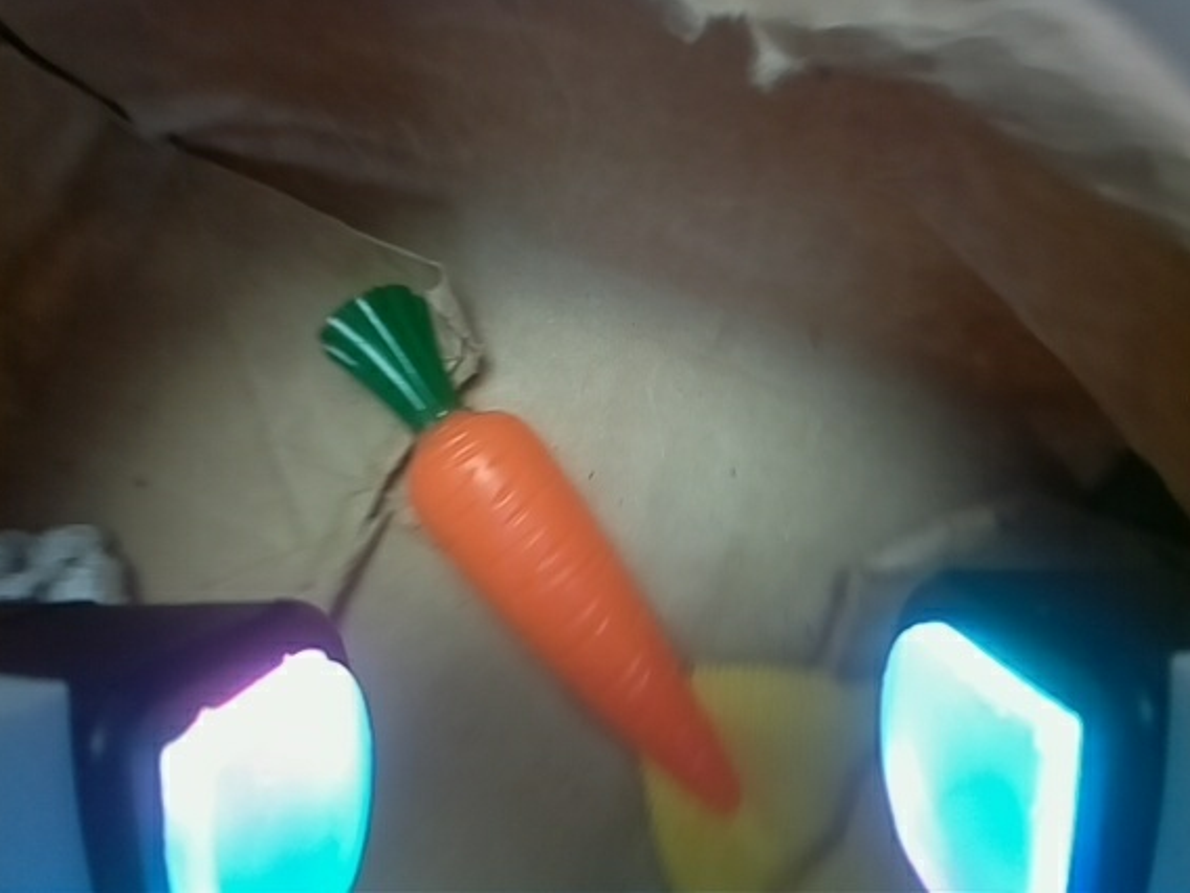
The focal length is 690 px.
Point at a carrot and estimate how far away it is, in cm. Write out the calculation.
Position in the image: (499, 506)
Endpoints: (347, 304), (726, 810)
Size in the image = √((726 − 347)² + (810 − 304)²) = 632 px
True size ≈ 12.8 cm
Depth = focal length × true size / size in the image = 690 × 12.8 / 632 = 14.0 cm
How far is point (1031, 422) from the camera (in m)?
0.145
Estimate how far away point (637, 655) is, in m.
0.133
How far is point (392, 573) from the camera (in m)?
0.156
